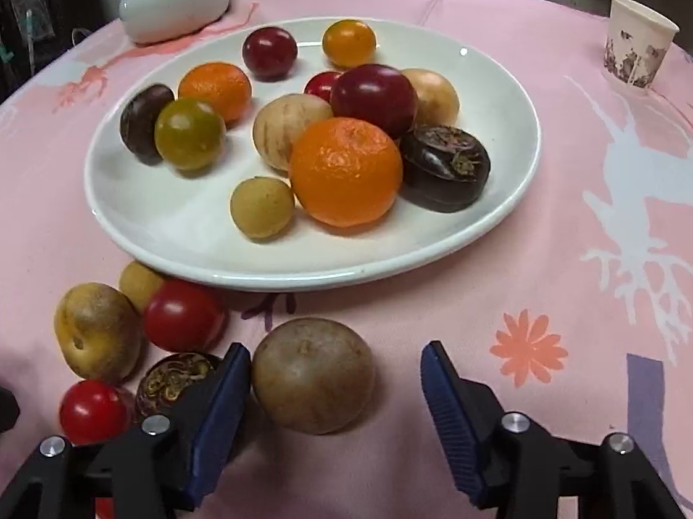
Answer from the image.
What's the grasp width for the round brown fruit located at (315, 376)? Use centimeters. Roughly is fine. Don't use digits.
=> four centimetres
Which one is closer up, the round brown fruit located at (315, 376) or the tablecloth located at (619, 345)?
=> the round brown fruit
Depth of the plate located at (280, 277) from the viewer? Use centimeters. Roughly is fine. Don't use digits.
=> twelve centimetres
